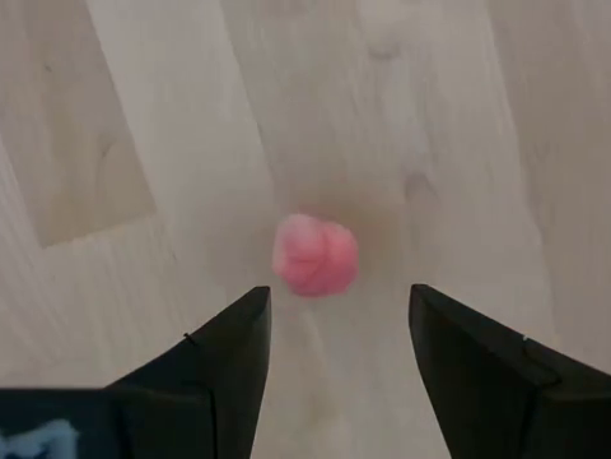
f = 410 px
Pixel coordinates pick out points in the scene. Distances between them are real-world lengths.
The estimated distance from point (238,278) to point (37,84) is 0.103 meters.
The estimated distance from point (183,92) to point (438,185) is 0.101 meters.
The estimated distance from point (107,158) to point (152,185) is 0.019 meters.
The camera depth at point (214,323) is 0.081 meters.
Along the camera's viewing axis, point (37,84) is 0.150 meters out.
Along the camera's viewing axis, point (152,185) is 0.155 meters out.
